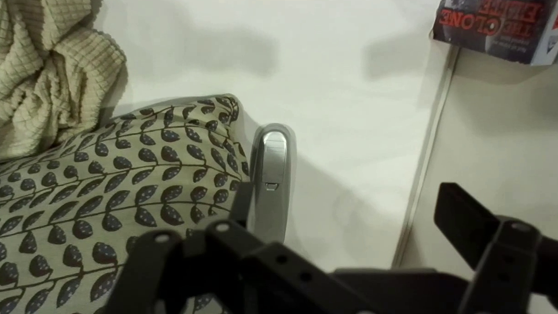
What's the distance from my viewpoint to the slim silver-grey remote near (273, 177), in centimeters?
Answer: 39.0 centimeters
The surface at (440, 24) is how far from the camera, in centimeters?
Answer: 32.7 centimeters
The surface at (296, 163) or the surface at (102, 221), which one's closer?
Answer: the surface at (102, 221)
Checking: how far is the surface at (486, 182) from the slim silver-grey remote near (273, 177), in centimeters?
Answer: 22.2 centimeters
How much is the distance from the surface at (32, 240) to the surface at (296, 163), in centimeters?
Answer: 26.4 centimeters
